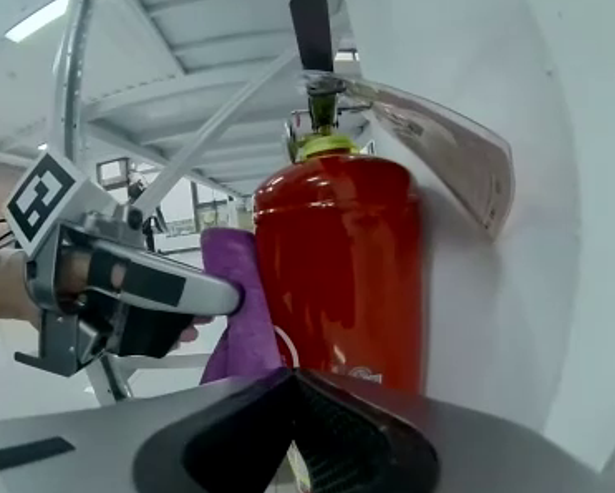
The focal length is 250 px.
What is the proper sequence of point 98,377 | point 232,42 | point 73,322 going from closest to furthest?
point 73,322 → point 98,377 → point 232,42

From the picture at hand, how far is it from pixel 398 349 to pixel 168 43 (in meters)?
0.94

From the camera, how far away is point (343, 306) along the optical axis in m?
0.14

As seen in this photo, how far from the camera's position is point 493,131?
0.10 metres

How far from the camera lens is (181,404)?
0.240 ft

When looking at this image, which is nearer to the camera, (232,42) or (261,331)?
(261,331)

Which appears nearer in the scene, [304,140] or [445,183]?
[445,183]

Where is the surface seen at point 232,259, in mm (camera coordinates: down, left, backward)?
(10, 53, -174)

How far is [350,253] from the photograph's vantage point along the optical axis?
0.449ft

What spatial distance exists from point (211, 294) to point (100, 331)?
90 millimetres

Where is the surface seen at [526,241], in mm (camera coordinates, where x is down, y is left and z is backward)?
(-2, -102, -95)

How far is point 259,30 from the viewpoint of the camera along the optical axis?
24.06 inches

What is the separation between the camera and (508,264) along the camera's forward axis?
0.11 metres

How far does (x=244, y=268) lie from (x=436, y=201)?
0.474 feet

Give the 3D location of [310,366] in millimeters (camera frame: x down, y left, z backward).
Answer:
(76, -2, -150)

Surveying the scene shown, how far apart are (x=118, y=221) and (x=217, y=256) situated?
0.09m

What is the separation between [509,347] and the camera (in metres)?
0.11

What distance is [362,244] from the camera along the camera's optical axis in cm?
13.7

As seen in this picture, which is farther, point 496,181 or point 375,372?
point 375,372

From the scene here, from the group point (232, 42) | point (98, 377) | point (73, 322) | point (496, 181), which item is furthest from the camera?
point (232, 42)

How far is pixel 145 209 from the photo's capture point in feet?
0.95

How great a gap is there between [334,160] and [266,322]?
11.3cm

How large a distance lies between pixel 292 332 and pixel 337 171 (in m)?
0.10
